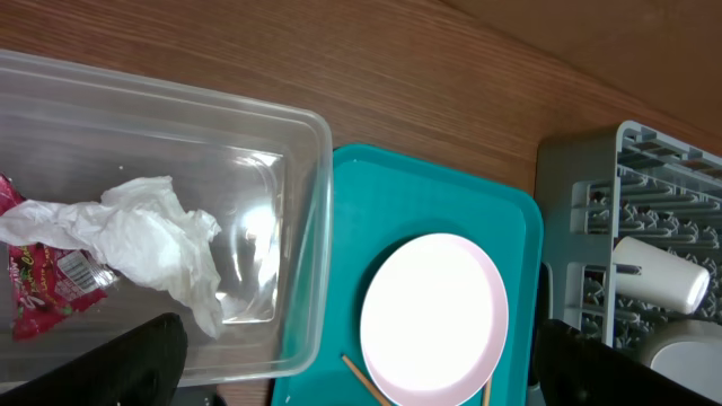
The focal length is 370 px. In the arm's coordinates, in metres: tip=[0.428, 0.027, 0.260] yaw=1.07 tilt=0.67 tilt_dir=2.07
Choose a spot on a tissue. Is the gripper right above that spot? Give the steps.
Tissue: at (137, 231)
Where the gripper would land: (247, 264)
Offset right in the picture ≈ -0.082 m
Offset up in the picture ≈ 0.028 m
Picture right, in the arm's axes = (cos(yaw), sin(yaw)) = (cos(1.07), sin(1.07)) = (0.480, 0.877)
Picture up, in the arm's axes = (-sin(yaw), cos(yaw)) = (-0.877, 0.480)
Move = offset right × picture right + offset up × picture up = -0.082 × (0.480, 0.877) + 0.028 × (-0.877, 0.480) = (-0.064, -0.058) m
Goal = tip + move = (0.428, 0.027) + (-0.064, -0.058) = (0.364, -0.031) m
Distance to move = √((-0.064)² + (-0.058)²) = 0.086 m
Lined up (within 0.02 m)? 0.086 ≥ 0.02, so no
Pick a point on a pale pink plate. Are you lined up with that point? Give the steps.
Pale pink plate: at (434, 314)
Where the gripper would land: (247, 264)
Offset right in the picture ≈ 0.204 m
Offset up in the picture ≈ -0.057 m
Picture right, in the arm's axes = (cos(yaw), sin(yaw)) = (cos(1.07), sin(1.07)) = (0.480, 0.877)
Picture up, in the arm's axes = (-sin(yaw), cos(yaw)) = (-0.877, 0.480)
Move = offset right × picture right + offset up × picture up = 0.204 × (0.480, 0.877) + (-0.057) × (-0.877, 0.480) = (0.148, 0.152) m
Goal = tip + move = (0.428, 0.027) + (0.148, 0.152) = (0.576, 0.179) m
Distance to move = √(0.148² + 0.152²) = 0.212 m
Lined up (within 0.02 m)? 0.212 ≥ 0.02, so no
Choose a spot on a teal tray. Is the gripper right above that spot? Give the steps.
Teal tray: at (404, 199)
Where the gripper would land: (247, 264)
Offset right in the picture ≈ 0.164 m
Offset up in the picture ≈ 0.069 m
Picture right, in the arm's axes = (cos(yaw), sin(yaw)) = (cos(1.07), sin(1.07)) = (0.480, 0.877)
Picture up, in the arm's axes = (-sin(yaw), cos(yaw)) = (-0.877, 0.480)
Move = offset right × picture right + offset up × picture up = 0.164 × (0.480, 0.877) + 0.069 × (-0.877, 0.480) = (0.018, 0.177) m
Goal = tip + move = (0.428, 0.027) + (0.018, 0.177) = (0.446, 0.204) m
Distance to move = √(0.018² + 0.177²) = 0.178 m
Lined up (within 0.02 m)? 0.178 ≥ 0.02, so no
